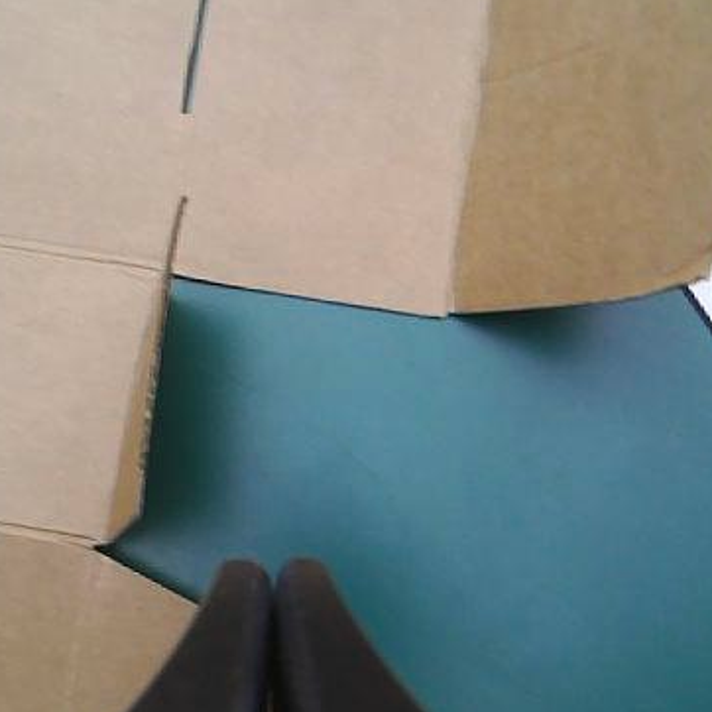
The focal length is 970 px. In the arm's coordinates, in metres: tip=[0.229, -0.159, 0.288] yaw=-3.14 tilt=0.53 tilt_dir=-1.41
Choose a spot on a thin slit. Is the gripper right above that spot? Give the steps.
Thin slit: at (197, 38)
Spot straight below the gripper: (309, 567)
Offset right in the image ≈ -0.046 m
Offset up in the image ≈ 0.193 m
Image right, in the arm's axes = (cos(yaw), sin(yaw)) = (cos(-3.14), sin(-3.14)) = (-1.000, -0.002)
Image up, in the arm's axes = (-sin(yaw), cos(yaw)) = (0.002, -1.000)
Move = offset right × image right + offset up × image up = -0.046 × (-1.000, -0.002) + 0.193 × (0.002, -1.000) = (0.046, -0.193) m
New position = tip + move = (0.229, -0.159) + (0.046, -0.193) = (0.275, -0.352) m
Distance to move = √(0.046² + (-0.193)²) = 0.198 m
Lined up (within 0.02 m)? 0.198 ≥ 0.02, so no
